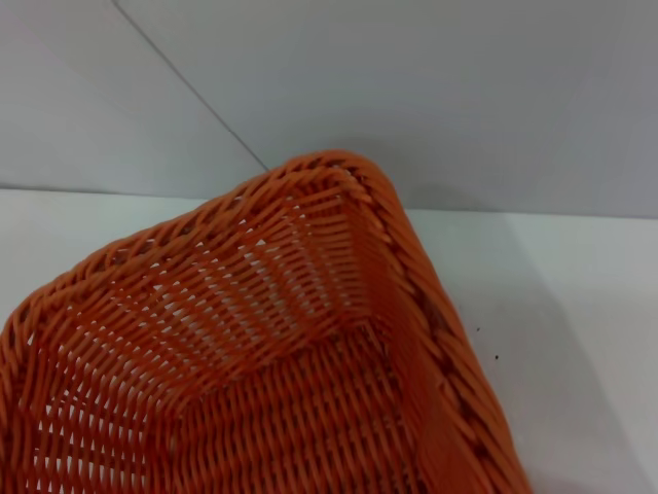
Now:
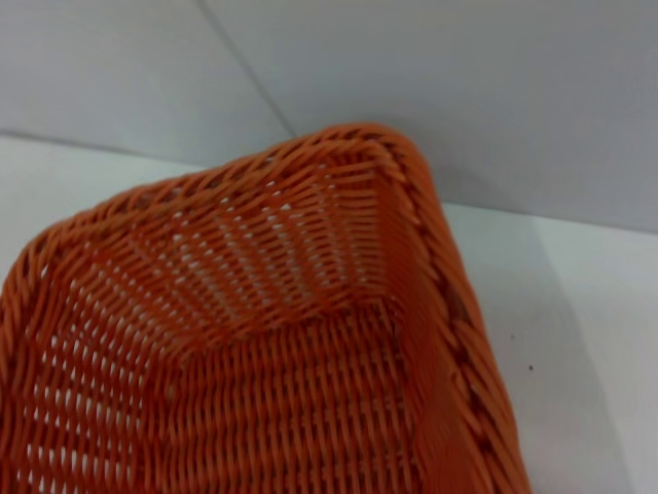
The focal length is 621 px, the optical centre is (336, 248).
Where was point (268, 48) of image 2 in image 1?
[224, 86]
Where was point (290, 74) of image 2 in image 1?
[249, 108]
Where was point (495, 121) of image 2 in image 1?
[446, 128]
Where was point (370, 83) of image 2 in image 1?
[324, 107]
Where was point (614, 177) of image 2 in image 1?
[570, 166]
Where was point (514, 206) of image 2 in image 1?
[484, 206]
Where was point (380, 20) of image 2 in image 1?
[320, 47]
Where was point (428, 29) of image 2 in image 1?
[365, 50]
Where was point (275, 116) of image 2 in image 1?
[243, 149]
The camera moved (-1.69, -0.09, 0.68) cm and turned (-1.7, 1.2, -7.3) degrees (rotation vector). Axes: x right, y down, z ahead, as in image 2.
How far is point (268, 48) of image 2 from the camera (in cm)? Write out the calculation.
Match in image 1: (224, 86)
Lens distortion: small
Without the rotation = (224, 86) rotated by (1.7, -1.2, 7.3) degrees = (233, 52)
Disparity in x = 233 - 268 = -35 px
Pixels from centre = 233 - 336 = -103 px
Depth = (focal length * move right - pixels from centre * move ahead) / disparity = (621 * (-1.69) - (-103) * 0.68) / (-35) = (-1049.49 - (-70.04)) / (-35) = -979.45 / (-35) = 28.0 cm
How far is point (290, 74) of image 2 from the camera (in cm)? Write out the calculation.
Match in image 1: (249, 108)
Lens distortion: small
Without the rotation = (249, 108) rotated by (1.7, -1.2, 7.3) degrees = (255, 77)
Disparity in x = 255 - 290 = -35 px
Pixels from centre = 255 - 336 = -81 px
Depth = (focal length * move right - pixels from centre * move ahead) / disparity = (621 * (-1.69) - (-81) * 0.68) / (-35) = (-1049.49 - (-55.08)) / (-35) = -994.41 / (-35) = 28.4 cm
